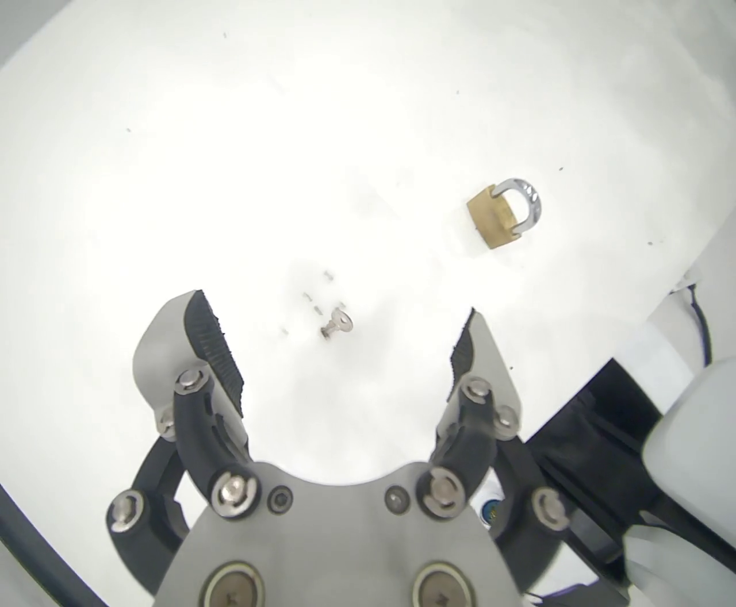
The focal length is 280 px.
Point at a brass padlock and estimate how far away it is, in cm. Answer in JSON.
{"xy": [491, 214], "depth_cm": 20.7}
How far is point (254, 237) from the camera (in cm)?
22.3
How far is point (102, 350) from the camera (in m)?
0.219
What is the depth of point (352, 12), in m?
0.225
